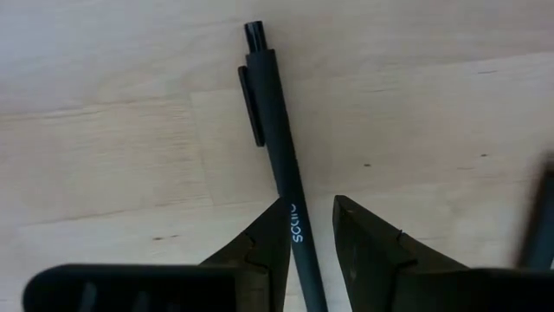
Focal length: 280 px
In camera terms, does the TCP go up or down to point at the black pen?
up

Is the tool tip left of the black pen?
No

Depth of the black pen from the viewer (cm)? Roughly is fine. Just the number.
10

